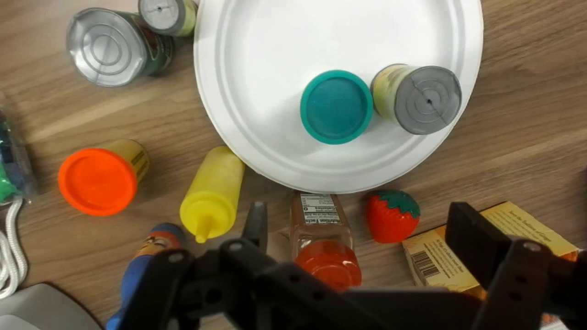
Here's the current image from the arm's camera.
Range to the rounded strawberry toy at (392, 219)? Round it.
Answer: 0.28 meters
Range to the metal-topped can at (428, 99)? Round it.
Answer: 0.22 meters
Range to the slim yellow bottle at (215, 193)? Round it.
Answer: 0.21 meters
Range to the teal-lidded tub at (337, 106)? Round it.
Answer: 0.23 meters
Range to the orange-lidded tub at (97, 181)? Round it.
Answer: 0.24 meters
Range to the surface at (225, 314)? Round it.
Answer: 0.12 meters
